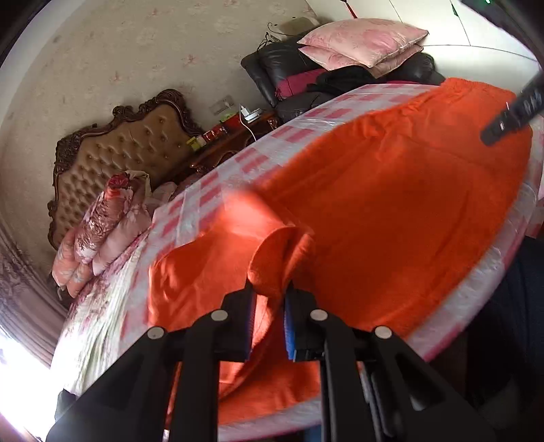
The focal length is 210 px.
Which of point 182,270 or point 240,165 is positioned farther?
point 240,165

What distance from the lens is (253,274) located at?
108 millimetres

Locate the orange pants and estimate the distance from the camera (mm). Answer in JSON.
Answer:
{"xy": [391, 217], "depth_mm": 144}

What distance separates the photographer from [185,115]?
1.26 metres

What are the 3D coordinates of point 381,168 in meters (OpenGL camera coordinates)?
(0.111, 0.057, -0.186)

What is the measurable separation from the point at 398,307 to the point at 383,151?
6.82 inches

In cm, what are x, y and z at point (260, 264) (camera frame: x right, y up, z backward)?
(-0.6, -2.1, -11.3)

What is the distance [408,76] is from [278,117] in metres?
0.76

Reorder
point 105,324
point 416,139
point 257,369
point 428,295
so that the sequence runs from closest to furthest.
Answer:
point 428,295, point 257,369, point 416,139, point 105,324

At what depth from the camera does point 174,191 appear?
1.35m

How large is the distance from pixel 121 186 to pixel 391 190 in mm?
1265

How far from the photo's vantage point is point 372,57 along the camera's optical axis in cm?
59.2

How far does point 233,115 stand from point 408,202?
1301mm

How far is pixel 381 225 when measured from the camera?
144mm

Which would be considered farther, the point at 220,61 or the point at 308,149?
the point at 220,61

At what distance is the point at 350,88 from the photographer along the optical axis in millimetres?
684

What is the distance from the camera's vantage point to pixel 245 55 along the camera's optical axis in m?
1.18

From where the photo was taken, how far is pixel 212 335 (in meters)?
0.07
